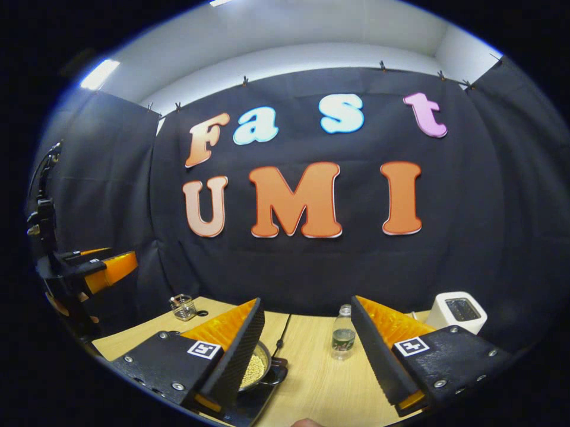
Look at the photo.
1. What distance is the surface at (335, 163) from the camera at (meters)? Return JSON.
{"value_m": 0.648}
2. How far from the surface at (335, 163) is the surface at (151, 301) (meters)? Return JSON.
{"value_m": 1.232}
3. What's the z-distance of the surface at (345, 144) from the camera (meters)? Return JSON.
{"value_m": 0.636}
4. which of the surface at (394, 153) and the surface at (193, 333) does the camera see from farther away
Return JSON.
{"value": "surface at (394, 153)"}
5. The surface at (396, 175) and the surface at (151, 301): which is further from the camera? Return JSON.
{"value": "surface at (151, 301)"}
